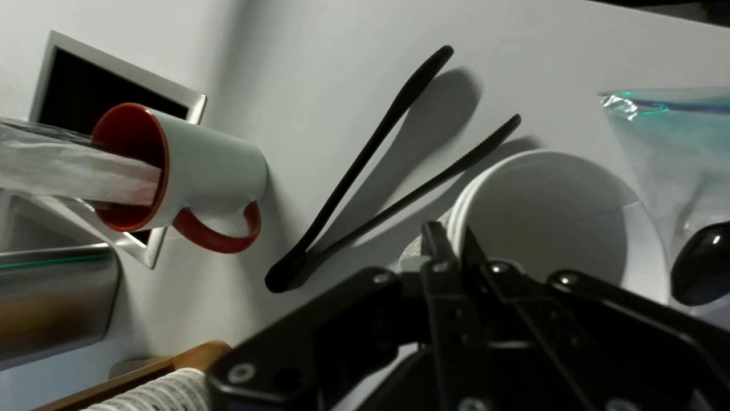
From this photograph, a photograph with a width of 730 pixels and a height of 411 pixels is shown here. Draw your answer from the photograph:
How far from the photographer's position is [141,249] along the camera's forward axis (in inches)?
17.72

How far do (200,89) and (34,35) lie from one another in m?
0.319

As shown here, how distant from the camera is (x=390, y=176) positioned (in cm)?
32.6

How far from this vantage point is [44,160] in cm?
27.9

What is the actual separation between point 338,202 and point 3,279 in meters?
0.309

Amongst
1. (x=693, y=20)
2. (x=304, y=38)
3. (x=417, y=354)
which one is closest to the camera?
(x=417, y=354)

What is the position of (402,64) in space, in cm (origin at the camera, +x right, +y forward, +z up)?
(2.7, 32.1, 10.9)

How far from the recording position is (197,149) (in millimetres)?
298

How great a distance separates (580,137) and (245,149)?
0.256m

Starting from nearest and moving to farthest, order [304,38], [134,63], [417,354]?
[417,354], [304,38], [134,63]

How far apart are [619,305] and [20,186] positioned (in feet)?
1.128

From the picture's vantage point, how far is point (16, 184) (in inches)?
10.94

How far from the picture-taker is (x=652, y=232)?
183 mm

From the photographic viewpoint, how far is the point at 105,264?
450 mm

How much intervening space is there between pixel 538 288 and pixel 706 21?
0.761ft

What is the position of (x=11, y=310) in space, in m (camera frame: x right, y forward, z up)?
(-0.321, 0.377, -0.093)

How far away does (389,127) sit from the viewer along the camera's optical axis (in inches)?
12.36

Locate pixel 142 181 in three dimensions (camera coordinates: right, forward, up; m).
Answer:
(-0.164, 0.307, 0.019)

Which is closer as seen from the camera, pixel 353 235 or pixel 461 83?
pixel 461 83

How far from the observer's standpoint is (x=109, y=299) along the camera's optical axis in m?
0.457

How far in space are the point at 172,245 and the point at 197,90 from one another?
0.524 feet

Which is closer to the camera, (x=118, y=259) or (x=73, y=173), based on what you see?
(x=73, y=173)

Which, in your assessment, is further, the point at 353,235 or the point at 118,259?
the point at 118,259
